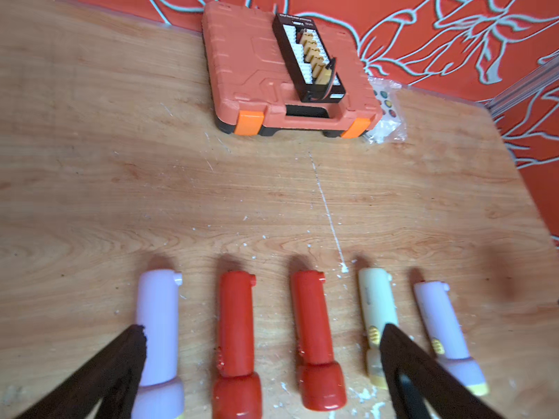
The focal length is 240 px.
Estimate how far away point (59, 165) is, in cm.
25.9
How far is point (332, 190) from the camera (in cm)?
36.2
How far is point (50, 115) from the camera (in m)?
0.275
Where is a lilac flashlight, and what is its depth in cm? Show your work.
Position in the image: (441, 323)
Edge pixels: (431, 346), (463, 334)
Size in pixels = √((463 − 431)² + (346 − 334)²) = 34 px
Real size ≈ 4.3 cm
Depth = focal length × real size / size in pixels = 240 × 4.3 / 34 = 30.4 cm
